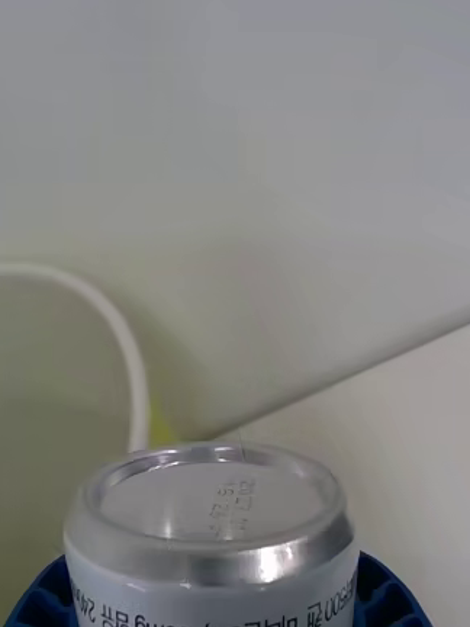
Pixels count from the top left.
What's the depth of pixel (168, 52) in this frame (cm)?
Approximately 23.5 cm.
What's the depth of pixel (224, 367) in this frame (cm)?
Approximately 39.0 cm.
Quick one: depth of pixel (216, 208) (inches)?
Approximately 11.6 in.
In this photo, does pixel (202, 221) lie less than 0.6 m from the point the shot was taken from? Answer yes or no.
Yes.
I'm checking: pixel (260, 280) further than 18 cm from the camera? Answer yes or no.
Yes.
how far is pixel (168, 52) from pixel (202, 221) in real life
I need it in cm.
Approximately 8.5 cm.
